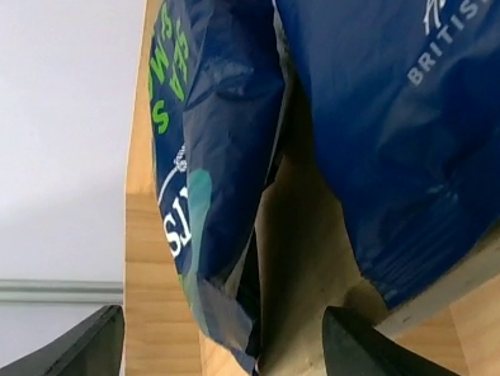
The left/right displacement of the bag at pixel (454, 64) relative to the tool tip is 36 mm right.
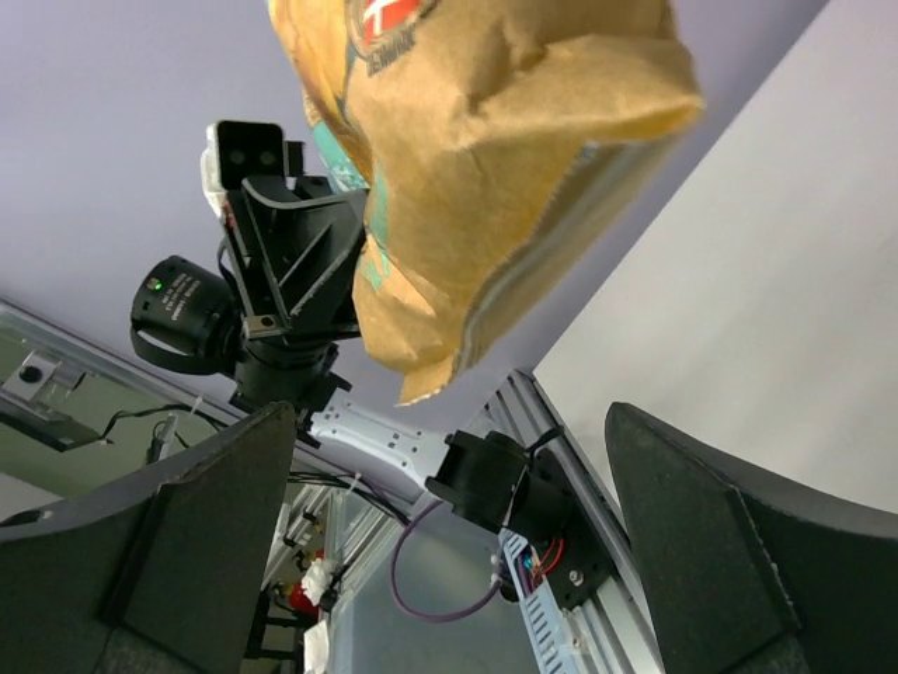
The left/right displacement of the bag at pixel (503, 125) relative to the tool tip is 11 mm right.
